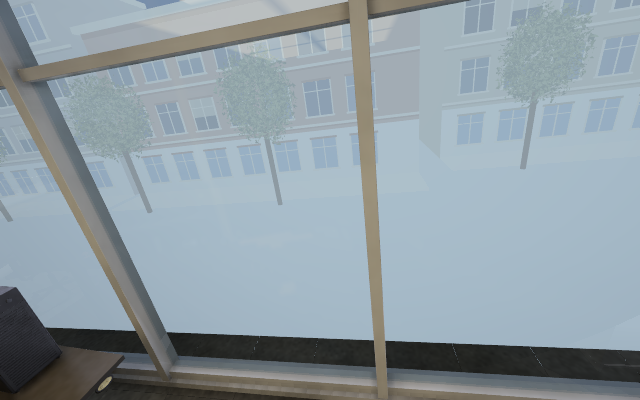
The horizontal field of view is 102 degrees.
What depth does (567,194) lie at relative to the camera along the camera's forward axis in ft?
37.101

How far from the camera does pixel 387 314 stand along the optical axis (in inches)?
263.02

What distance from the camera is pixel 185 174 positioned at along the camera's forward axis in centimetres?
1888.8

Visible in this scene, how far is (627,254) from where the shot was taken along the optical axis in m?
7.522

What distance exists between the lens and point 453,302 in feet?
22.167

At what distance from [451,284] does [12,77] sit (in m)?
8.496

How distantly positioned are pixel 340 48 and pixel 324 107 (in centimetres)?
318.2

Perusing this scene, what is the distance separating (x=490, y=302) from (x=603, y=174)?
1186.6 cm

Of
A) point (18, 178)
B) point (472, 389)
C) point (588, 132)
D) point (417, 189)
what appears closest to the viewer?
point (472, 389)

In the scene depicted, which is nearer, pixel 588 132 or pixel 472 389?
pixel 472 389

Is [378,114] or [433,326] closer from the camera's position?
[433,326]

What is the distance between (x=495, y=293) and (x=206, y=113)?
17.502 meters

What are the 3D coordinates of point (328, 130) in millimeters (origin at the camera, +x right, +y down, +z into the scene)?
(524, -4284, 16148)

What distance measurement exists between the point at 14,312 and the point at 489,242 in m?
10.552

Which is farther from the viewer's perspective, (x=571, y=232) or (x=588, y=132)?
(x=588, y=132)

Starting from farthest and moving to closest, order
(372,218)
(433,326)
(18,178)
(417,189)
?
(18,178) > (417,189) > (433,326) > (372,218)

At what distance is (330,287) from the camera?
7882 millimetres

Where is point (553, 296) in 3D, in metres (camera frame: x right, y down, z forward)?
(5.812, 2.402, 6.520)

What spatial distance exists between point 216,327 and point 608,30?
24150 millimetres

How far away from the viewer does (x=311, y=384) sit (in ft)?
5.510

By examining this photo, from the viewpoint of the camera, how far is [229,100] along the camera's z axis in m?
12.209

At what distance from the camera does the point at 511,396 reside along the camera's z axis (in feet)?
4.766

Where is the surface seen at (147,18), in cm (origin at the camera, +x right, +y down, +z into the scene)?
(-998.2, -1050.3, 1515.8)
